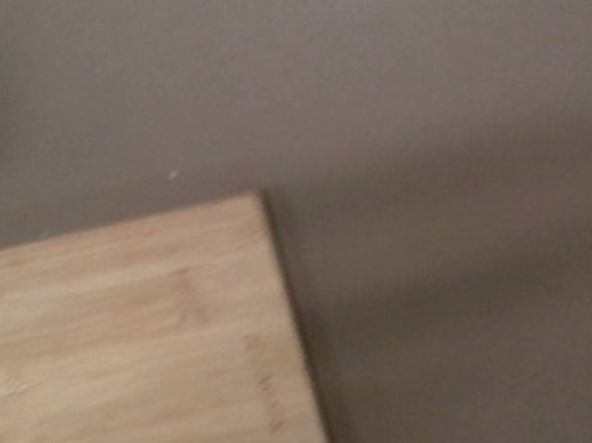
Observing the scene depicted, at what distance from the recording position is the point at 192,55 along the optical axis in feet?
1.519

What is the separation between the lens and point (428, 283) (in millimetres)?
481

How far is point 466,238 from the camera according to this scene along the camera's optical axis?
1.553ft

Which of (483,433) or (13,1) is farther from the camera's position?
(483,433)

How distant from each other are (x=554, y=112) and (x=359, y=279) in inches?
6.00

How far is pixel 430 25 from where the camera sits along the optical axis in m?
0.448

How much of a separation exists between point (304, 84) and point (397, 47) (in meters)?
0.057

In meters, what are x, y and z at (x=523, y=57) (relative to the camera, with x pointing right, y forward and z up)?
(0.131, 0.448, 0.093)

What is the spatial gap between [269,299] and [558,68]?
21.7cm

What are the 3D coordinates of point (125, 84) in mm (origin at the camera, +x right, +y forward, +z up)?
(-97, 469, 78)

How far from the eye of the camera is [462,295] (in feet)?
1.579

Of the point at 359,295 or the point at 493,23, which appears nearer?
the point at 493,23

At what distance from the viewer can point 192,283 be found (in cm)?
48.0

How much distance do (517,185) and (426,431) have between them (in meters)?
0.170

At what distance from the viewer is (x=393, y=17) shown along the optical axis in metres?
0.449

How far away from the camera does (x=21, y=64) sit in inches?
18.56

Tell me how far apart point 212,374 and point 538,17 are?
0.287 meters

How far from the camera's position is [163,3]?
45.8 centimetres

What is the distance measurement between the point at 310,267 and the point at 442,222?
0.085 meters

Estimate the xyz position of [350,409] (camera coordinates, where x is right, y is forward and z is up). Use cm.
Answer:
(3.6, 50.4, -12.2)
